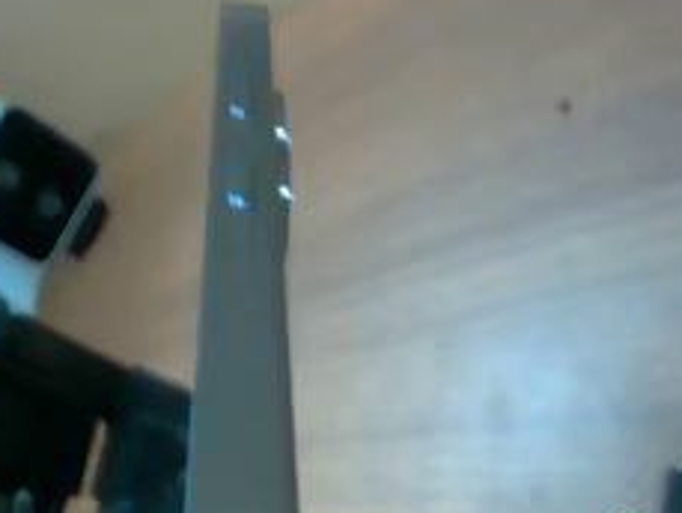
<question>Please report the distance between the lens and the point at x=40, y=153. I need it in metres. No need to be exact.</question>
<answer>0.30 m</answer>
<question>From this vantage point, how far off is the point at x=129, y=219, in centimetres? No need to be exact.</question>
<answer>83 cm</answer>
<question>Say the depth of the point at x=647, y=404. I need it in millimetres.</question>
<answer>385 mm</answer>
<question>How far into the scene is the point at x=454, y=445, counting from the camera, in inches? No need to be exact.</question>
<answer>18 in</answer>
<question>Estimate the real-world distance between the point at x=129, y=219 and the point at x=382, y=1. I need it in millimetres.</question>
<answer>312 mm</answer>
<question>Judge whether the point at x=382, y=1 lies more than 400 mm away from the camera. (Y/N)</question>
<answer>Y</answer>
